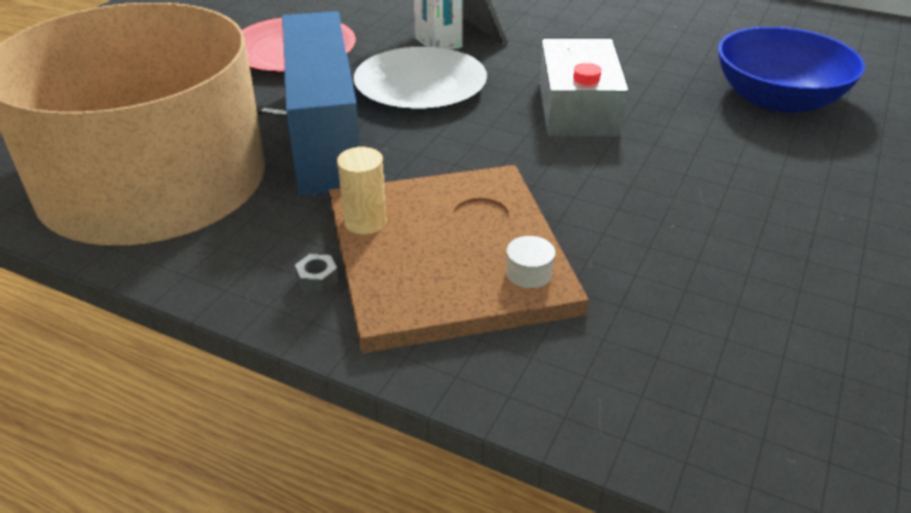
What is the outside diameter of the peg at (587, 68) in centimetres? 3.2
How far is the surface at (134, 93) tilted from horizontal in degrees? 89
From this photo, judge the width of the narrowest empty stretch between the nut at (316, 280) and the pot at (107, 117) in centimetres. 12.4
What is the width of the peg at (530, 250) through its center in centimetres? 3.9
